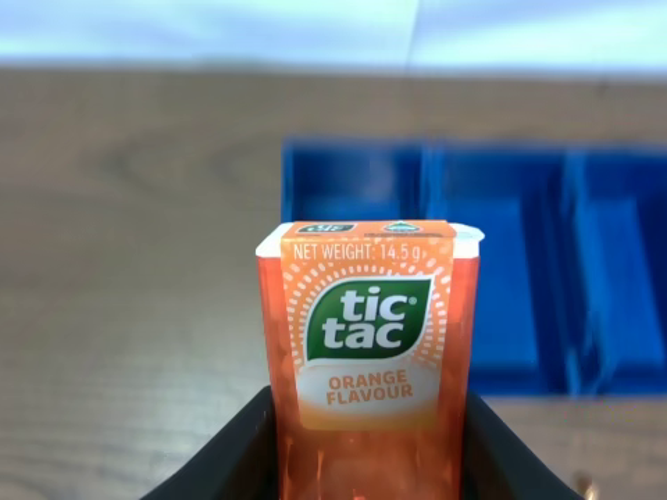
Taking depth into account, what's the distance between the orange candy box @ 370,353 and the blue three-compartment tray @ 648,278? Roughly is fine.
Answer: 15 in
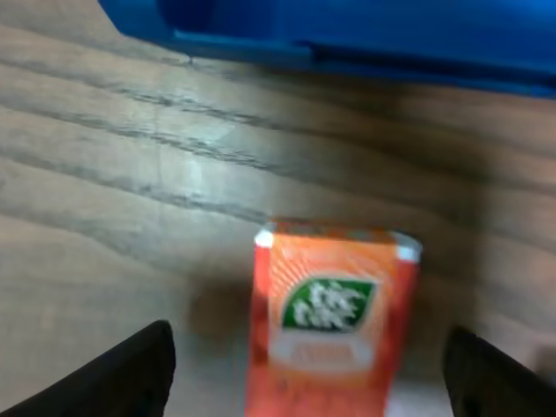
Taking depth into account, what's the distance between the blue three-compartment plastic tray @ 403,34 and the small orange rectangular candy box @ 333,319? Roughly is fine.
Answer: 3 in
